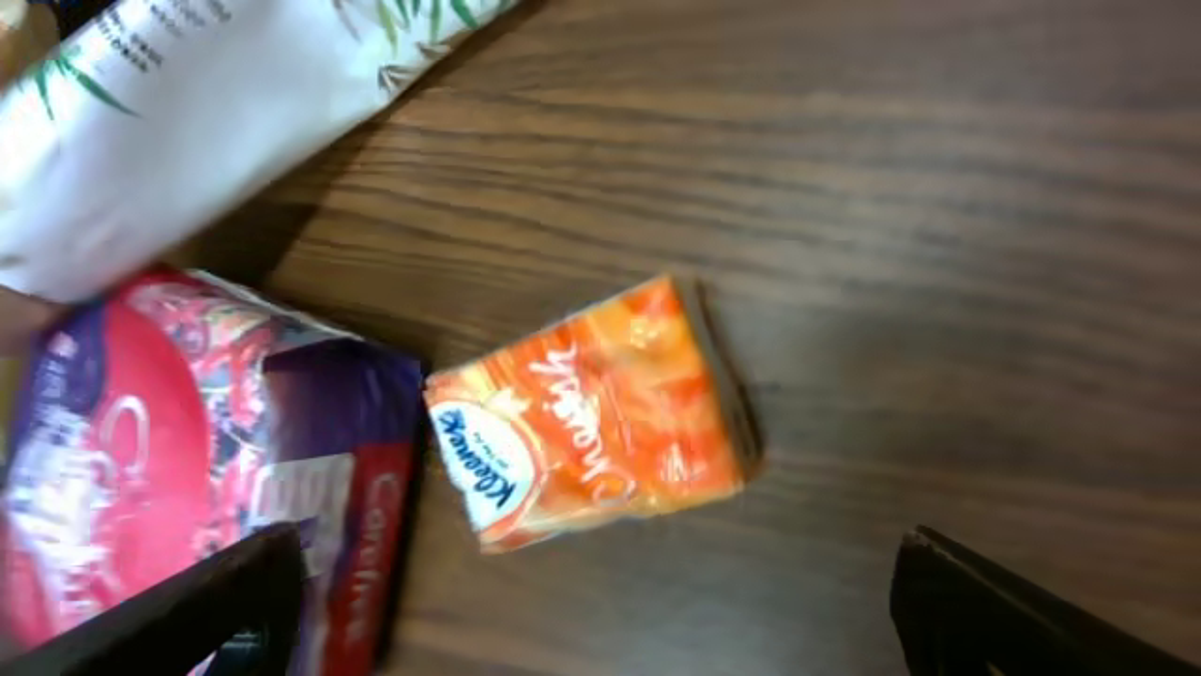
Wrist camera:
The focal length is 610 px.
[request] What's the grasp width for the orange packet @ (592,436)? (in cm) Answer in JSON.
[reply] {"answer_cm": 5.0}
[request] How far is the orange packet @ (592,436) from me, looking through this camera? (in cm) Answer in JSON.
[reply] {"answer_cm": 14.4}
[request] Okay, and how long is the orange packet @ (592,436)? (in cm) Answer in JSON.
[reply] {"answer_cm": 8.0}
